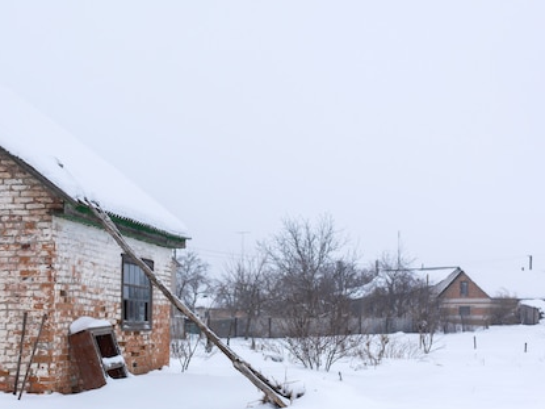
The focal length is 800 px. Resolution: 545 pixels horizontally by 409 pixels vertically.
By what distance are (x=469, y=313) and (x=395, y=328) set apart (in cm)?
1766

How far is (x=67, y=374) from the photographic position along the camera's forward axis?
11.1 m

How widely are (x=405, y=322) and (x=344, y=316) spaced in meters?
26.7

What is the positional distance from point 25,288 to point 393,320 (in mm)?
36867

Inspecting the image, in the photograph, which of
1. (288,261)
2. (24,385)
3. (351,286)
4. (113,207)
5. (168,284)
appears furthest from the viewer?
(351,286)

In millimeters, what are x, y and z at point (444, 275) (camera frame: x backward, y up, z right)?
(-65788, -5723, 13862)

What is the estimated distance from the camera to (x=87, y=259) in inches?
476

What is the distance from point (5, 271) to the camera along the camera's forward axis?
10873mm

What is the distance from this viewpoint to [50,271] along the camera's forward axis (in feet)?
35.6

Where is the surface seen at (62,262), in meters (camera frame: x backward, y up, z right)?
(-11.13, -0.81, -2.94)

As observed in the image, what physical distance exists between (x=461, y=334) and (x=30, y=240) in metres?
35.7

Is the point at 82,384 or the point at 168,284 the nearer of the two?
the point at 82,384

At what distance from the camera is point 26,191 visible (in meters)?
10.9

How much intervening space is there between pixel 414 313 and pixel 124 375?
30.6 metres

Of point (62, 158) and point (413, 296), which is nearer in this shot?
point (62, 158)

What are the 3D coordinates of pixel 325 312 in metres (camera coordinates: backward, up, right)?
(-21.01, -2.80, 1.36)

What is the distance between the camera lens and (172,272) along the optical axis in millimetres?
18762

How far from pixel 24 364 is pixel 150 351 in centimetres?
455

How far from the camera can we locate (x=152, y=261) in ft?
51.1

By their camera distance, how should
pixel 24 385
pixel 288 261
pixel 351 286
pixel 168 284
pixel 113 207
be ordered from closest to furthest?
pixel 24 385
pixel 113 207
pixel 168 284
pixel 288 261
pixel 351 286

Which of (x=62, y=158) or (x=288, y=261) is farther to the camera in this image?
(x=288, y=261)

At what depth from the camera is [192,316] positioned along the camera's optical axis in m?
10.2

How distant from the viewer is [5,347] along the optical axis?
1073 centimetres
